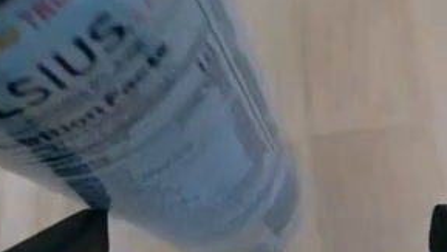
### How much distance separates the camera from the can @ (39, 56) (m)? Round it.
roughly 0.06 m

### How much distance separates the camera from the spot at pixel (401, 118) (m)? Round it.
roughly 0.19 m

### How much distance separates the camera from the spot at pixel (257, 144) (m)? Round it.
roughly 0.13 m

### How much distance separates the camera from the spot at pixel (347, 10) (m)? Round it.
roughly 0.22 m

